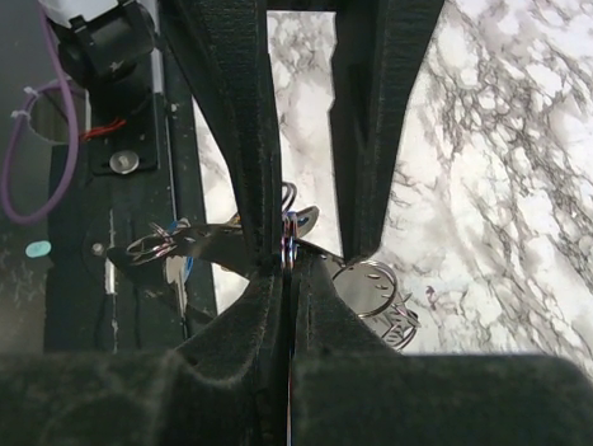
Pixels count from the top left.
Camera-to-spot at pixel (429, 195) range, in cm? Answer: 54.3
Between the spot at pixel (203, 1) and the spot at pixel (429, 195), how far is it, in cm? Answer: 47.9
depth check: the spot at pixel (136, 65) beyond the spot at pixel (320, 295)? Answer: Yes
